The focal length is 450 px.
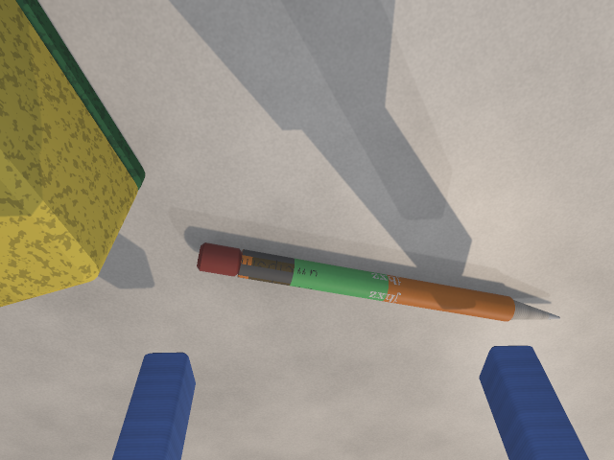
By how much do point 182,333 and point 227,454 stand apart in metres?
0.082

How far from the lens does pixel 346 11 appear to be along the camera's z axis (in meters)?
0.092

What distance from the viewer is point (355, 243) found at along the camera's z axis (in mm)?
129

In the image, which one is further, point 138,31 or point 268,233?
point 268,233

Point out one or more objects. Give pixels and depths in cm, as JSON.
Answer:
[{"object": "pen", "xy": [363, 284], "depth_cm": 12.9}]

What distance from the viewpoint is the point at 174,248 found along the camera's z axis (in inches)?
5.03

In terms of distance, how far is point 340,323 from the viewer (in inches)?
5.89

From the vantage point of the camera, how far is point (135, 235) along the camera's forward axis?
12.4 cm

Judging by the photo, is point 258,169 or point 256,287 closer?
point 258,169

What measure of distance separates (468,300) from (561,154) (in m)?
0.048

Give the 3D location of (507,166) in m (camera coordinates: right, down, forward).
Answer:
(0.051, -0.016, 0.115)

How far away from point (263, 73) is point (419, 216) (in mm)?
57

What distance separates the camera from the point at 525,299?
5.74 inches

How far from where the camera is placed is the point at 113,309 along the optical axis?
142mm

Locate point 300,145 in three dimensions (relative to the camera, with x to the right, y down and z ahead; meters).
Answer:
(-0.002, -0.021, 0.110)

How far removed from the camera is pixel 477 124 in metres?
0.108

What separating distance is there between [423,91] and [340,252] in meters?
0.050

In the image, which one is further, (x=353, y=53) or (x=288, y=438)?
(x=288, y=438)
